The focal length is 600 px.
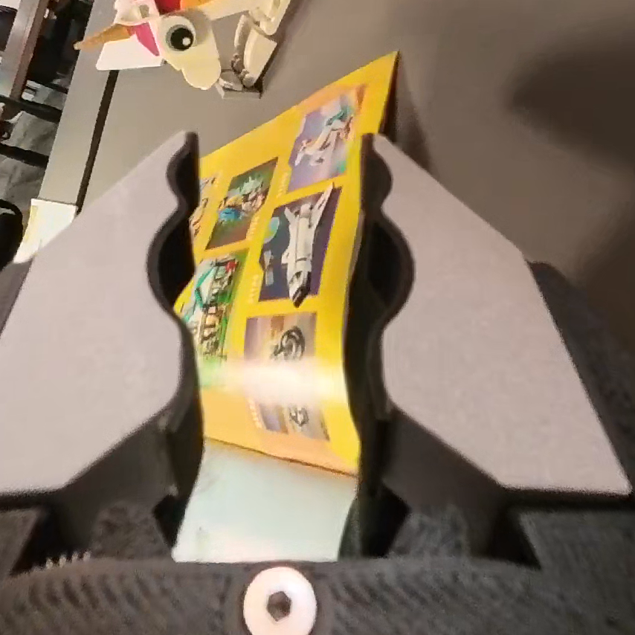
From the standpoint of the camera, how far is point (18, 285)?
0.087 metres

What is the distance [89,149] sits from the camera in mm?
445

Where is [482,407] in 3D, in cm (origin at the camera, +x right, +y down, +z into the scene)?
(1.9, 0.9, 7.6)

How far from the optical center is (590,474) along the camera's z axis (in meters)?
0.071

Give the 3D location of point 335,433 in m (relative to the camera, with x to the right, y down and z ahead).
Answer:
(0.003, 0.027, 0.162)

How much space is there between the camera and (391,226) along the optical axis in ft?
0.340

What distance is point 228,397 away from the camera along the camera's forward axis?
0.199 metres

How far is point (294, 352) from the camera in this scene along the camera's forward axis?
171 mm

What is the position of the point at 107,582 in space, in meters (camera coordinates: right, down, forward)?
(-0.019, 0.022, 0.056)

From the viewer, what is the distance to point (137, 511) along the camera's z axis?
0.064 metres

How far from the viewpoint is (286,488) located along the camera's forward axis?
17.6cm

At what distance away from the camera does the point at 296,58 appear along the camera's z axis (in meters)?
0.223
